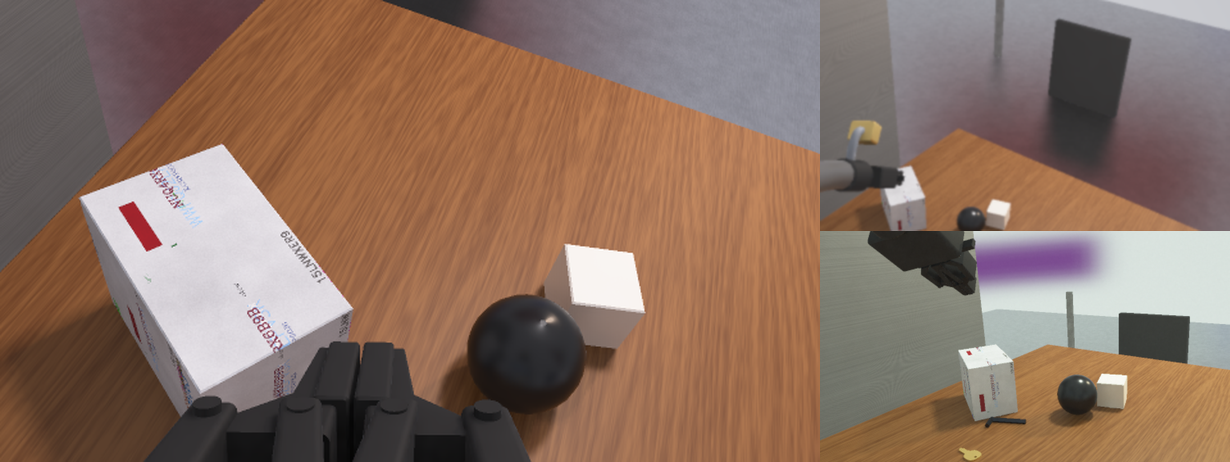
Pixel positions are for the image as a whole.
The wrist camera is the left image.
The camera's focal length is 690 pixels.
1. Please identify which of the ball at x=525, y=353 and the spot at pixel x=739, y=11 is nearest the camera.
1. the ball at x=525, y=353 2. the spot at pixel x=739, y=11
1. the ball at x=525, y=353
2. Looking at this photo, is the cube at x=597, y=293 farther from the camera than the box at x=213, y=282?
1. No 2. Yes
2. Yes
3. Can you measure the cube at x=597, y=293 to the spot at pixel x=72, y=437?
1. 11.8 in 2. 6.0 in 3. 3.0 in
1. 11.8 in
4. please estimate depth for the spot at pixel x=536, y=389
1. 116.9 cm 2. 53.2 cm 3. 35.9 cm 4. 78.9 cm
3. 35.9 cm
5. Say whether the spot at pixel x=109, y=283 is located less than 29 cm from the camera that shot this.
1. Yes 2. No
2. No
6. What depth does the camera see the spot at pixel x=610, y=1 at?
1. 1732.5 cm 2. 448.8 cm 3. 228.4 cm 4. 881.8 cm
3. 228.4 cm
